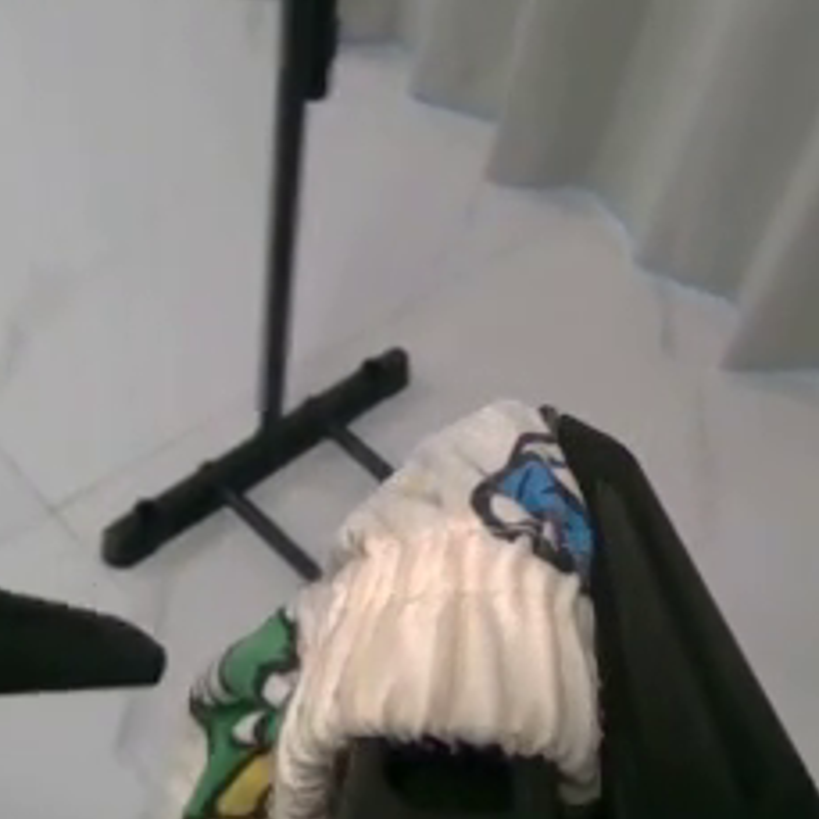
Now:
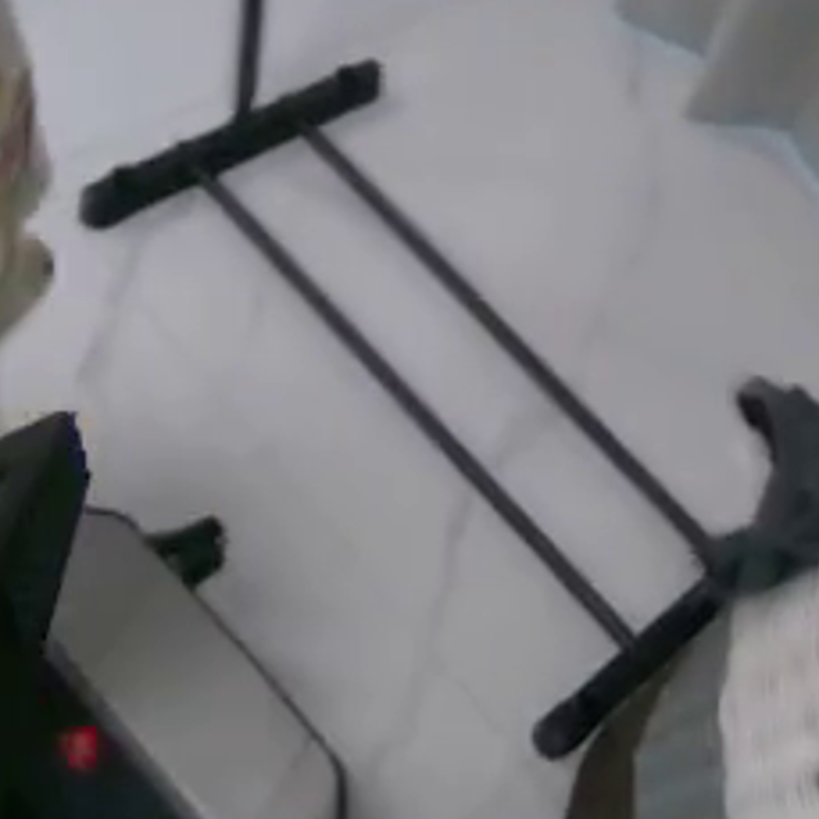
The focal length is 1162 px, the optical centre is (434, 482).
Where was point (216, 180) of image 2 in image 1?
[244, 498]
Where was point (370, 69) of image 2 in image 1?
[396, 358]
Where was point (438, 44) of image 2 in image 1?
[462, 319]
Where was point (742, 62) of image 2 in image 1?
[780, 312]
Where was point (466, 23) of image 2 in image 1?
[488, 293]
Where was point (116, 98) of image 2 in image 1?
[133, 423]
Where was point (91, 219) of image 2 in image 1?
[114, 559]
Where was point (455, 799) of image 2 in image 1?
out of view
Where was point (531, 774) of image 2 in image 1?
out of view
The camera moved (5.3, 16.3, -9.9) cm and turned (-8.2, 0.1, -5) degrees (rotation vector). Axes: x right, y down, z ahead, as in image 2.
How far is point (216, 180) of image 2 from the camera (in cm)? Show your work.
Match in image 1: (244, 498)
Lens distortion: small
With the camera's turn undone = (244, 498) rotated by (8.2, -0.1, 5) degrees = (247, 314)
Disparity in y = 314 − 180 = 134 px
Pixels from centre = 314 − 482 = -168 px
Depth = (focal length × move down − pixels from centre × move ahead) / disparity = (1162 × 16.3 − (-168) × (-9.9)) / 134 = (18940.6 − 1663.2) / 134 = 17277.4 / 134 = 128.9 cm
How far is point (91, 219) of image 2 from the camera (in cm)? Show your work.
Match in image 1: (114, 559)
Lens distortion: small
With the camera's turn undone = (114, 559) rotated by (8.2, -0.1, 5) degrees = (113, 364)
Disparity in y = 364 − 219 = 145 px
Pixels from centre = 364 − 482 = -118 px
Depth = (focal length × move down − pixels from centre × move ahead) / disparity = (1162 × 16.3 − (-118) × (-9.9)) / 145 = (18940.6 − 1168.2) / 145 = 17772.4 / 145 = 122.6 cm
